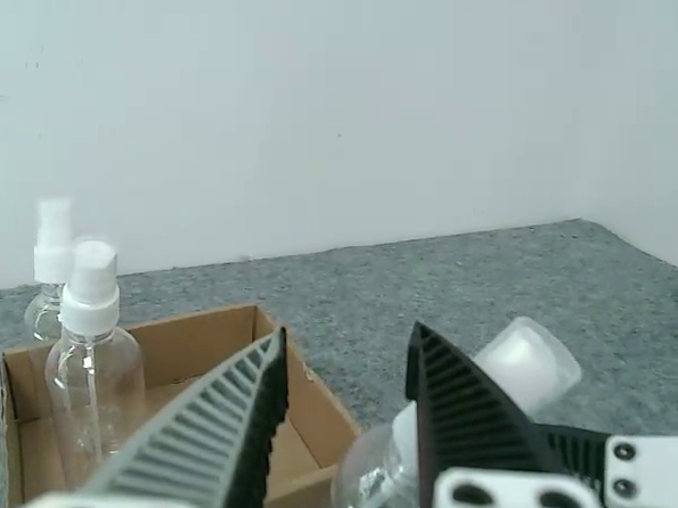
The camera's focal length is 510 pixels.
As seen in the photo, which lies farther from the camera: the spot at pixel <395, 328> or the spot at pixel <10, 414>? spot at pixel <395, 328>
As seen in the photo, which lies farther from the camera: the spot at pixel <214, 213> or the spot at pixel <75, 352>? spot at pixel <214, 213>
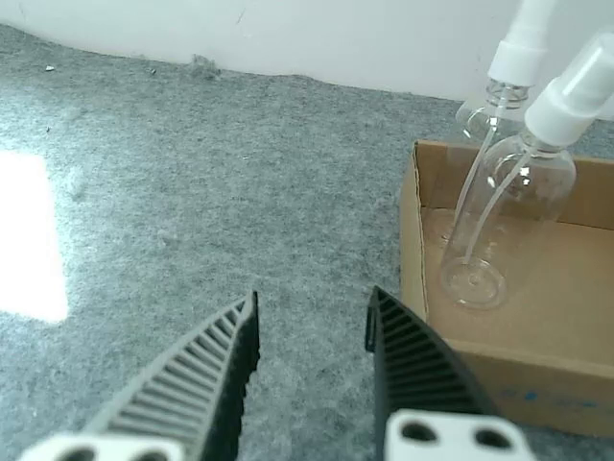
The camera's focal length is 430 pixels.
As seen in the photo, which lies farther from the camera: the spot at pixel <577, 133> or the spot at pixel <522, 298>? spot at pixel <522, 298>
As seen in the photo, which lies farther from the camera: the spot at pixel <365, 122> or the spot at pixel <406, 369>? spot at pixel <365, 122>
